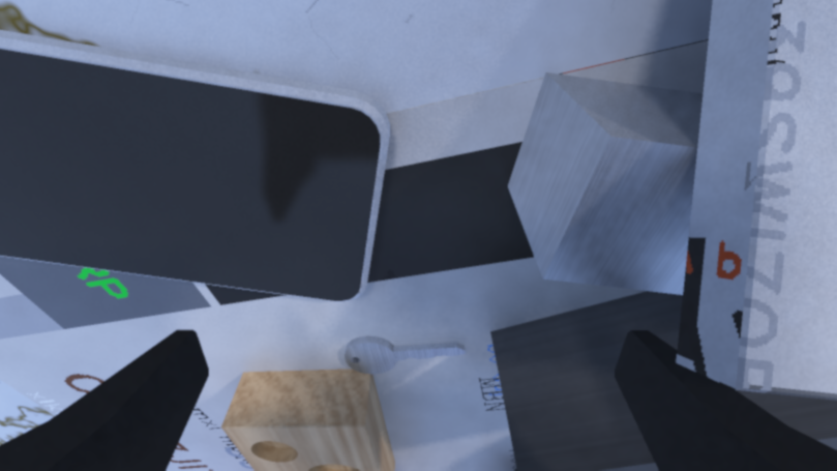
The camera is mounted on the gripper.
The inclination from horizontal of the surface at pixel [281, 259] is 0 degrees.
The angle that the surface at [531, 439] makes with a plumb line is 0 degrees.
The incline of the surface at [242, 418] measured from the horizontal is 90 degrees.
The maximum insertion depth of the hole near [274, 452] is 0.6 centimeters.
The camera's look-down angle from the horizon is 52 degrees.
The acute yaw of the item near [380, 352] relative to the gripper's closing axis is 17 degrees.
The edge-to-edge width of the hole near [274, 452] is 2.0 centimeters.
